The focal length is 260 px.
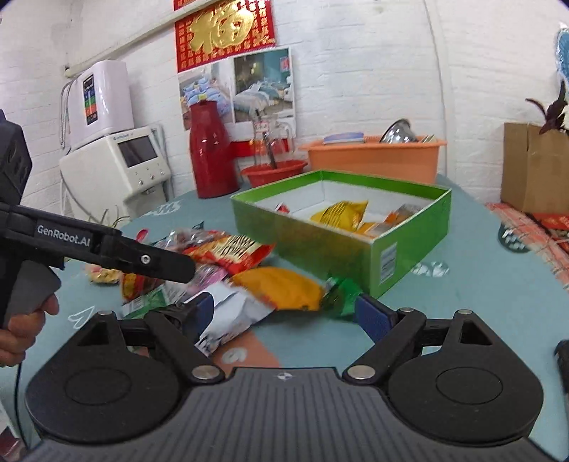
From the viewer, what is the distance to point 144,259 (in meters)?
0.136

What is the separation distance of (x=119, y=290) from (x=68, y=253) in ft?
0.903

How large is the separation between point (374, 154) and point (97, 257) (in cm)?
48.7

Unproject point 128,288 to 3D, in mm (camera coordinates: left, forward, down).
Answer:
(174, 250, 63)

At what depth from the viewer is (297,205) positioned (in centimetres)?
51.3

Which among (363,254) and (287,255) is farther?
(287,255)

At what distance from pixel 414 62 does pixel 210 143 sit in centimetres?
64.3

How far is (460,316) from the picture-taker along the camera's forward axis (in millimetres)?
78

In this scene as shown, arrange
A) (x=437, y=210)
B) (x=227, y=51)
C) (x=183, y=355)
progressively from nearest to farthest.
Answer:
(x=183, y=355)
(x=437, y=210)
(x=227, y=51)

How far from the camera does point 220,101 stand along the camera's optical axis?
0.756 meters

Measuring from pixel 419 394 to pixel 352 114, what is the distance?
2.527 feet

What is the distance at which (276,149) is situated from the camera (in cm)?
73.5

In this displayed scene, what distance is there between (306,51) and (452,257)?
0.685 m

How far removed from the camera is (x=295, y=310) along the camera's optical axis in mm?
255

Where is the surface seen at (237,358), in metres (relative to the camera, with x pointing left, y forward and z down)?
(0.041, 0.204, 0.108)

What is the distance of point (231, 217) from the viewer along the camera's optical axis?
0.555 metres

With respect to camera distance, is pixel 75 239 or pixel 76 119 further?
pixel 76 119

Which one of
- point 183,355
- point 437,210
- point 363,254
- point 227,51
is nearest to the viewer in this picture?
point 183,355

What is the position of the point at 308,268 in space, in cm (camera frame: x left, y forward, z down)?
(-2.7, 30.8, 4.3)

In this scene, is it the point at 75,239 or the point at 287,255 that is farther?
the point at 287,255

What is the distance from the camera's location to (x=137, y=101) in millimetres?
841

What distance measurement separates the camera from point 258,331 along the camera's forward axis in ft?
0.766

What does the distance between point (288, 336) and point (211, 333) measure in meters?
0.067
